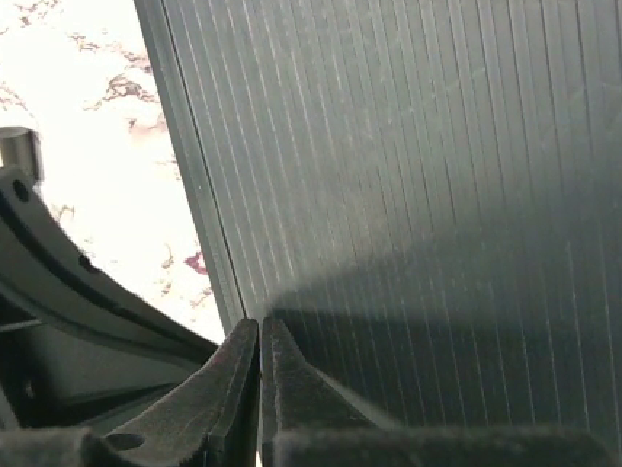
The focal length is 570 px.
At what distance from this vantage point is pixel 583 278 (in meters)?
0.10

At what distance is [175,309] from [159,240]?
0.150 ft

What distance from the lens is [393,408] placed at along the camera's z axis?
131mm

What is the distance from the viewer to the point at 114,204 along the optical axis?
0.36 m

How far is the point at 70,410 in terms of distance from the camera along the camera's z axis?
0.17 metres

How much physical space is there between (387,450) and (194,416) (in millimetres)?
55

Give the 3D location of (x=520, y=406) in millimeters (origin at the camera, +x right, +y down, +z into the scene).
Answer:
(41, 34, 111)

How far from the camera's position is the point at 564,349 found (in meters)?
0.10

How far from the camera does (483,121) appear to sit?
0.10 m

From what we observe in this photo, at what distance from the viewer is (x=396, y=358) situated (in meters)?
0.13

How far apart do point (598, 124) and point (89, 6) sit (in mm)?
297

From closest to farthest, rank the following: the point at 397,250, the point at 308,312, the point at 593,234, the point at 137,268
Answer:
the point at 593,234 < the point at 397,250 < the point at 308,312 < the point at 137,268

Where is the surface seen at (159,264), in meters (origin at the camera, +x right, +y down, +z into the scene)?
(-0.094, 0.019, 0.349)

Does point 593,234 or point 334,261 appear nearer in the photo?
point 593,234

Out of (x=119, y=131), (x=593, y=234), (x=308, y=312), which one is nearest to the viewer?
(x=593, y=234)

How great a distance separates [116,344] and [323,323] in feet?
0.23

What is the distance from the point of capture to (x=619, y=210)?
0.09 meters

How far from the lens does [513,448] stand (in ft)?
0.11

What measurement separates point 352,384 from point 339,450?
0.11 m

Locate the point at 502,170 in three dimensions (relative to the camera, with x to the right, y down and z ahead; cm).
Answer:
(3.2, -1.1, 9.9)

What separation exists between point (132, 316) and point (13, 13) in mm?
277

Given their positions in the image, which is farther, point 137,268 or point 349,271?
point 137,268

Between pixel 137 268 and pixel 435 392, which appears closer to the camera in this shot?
pixel 435 392
